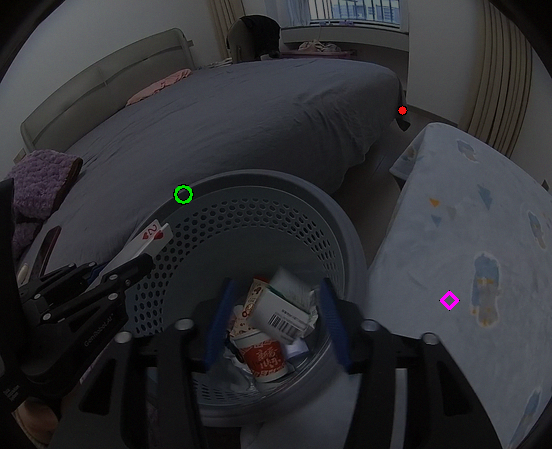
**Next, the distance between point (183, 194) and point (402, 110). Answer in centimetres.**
104.2

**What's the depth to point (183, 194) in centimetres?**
24.7

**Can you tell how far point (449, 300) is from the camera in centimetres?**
13.6

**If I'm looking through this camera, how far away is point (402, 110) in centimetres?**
75.7

